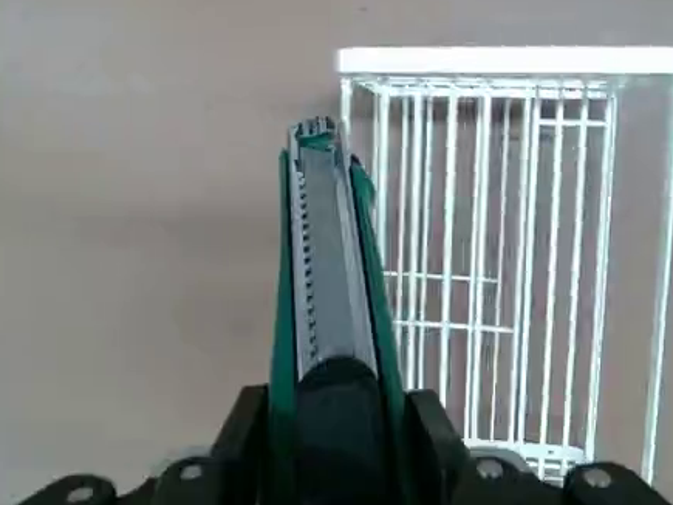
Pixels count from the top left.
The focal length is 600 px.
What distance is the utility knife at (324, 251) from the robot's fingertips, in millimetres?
42

